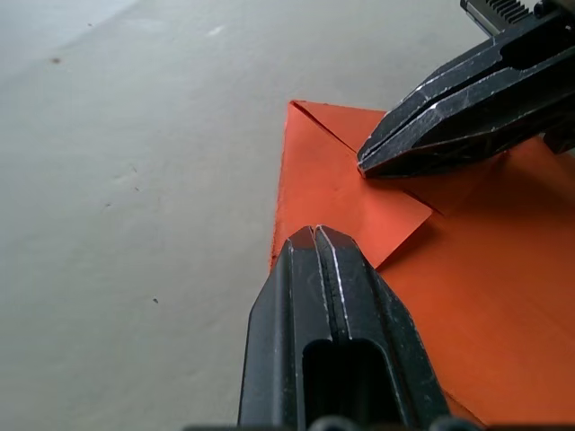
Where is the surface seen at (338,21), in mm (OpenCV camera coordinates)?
(26, -99, 182)

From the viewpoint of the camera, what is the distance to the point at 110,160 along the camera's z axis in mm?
121

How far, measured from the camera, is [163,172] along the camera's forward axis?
0.391 feet

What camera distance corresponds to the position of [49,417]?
0.257 ft

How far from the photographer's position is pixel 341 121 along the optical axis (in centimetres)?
13.9

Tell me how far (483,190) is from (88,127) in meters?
0.144

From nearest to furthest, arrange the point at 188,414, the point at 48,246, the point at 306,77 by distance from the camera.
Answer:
the point at 188,414 → the point at 48,246 → the point at 306,77

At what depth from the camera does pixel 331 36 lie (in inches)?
6.83

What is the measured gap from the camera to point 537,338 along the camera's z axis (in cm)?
9.2

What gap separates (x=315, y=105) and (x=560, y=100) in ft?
0.262

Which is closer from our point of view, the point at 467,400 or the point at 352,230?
the point at 467,400

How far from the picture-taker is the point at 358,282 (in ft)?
0.221

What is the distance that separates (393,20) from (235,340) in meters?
0.179

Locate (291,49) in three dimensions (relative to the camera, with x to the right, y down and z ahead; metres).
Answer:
(0.001, -0.077, 0.165)

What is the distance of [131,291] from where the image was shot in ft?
0.315

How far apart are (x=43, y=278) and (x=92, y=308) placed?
0.057ft

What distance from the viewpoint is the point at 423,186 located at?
0.123m

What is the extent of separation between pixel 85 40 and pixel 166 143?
0.077 meters

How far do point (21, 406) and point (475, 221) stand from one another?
0.134 meters

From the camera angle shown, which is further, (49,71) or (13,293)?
(49,71)

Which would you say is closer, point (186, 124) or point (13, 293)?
point (13, 293)

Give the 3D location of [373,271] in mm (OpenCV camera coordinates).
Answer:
(18, 12, 75)

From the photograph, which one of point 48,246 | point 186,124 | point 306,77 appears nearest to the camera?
point 48,246
